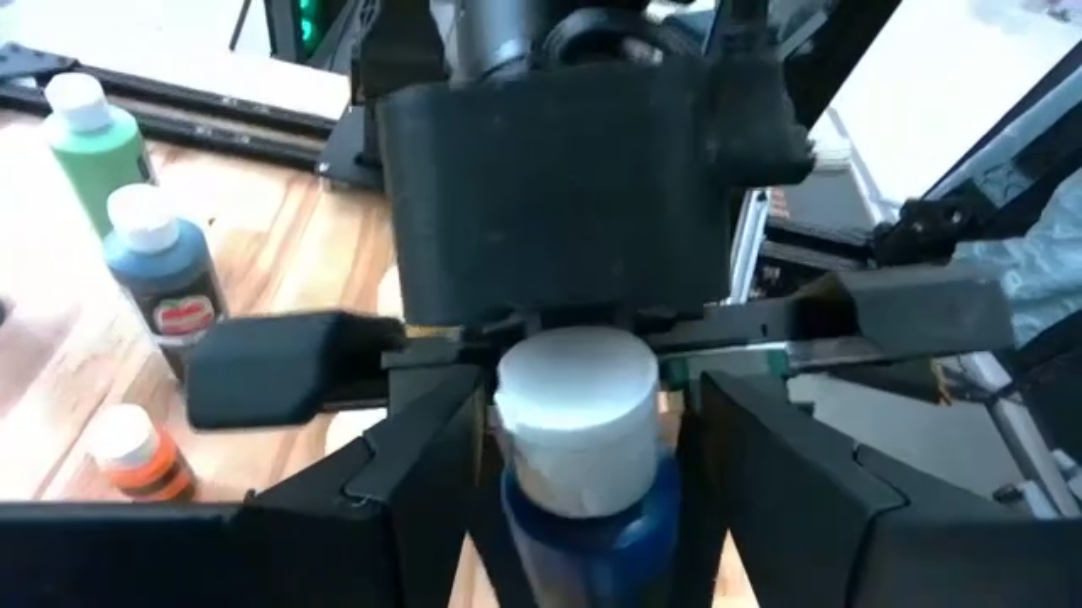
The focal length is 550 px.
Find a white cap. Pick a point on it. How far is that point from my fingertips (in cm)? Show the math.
Where the fingertips would meet: at (595, 404), depth ~ 11.0 cm
White cap: at (76, 100), depth ~ 32.7 cm
Ahead = object depth - fingertip depth = 32.7 - 11.0 = 21.7 cm
Right of the fingertips ~ -29.3 cm
Down from the fingertips ~ -14.5 cm
Straight-line distance = sqrt(ahead**2 + right**2 + down**2) = sqrt(21.7**2 + (-29.3)**2 + (-14.5)**2) = 39.2 cm
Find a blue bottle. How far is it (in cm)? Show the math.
Pixel: (595, 559)
Edge pixels: (516, 543), (676, 529)
Apparent size = sqrt((676 - 516)**2 + (543 - 529)**2) = 161 px
True size ~ 2.9 cm
Depth = focal length * true size / apparent size = 550 * 2.9 / 161 = 9.9 cm
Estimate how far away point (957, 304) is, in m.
0.113
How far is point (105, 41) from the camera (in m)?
0.605
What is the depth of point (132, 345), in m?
0.406
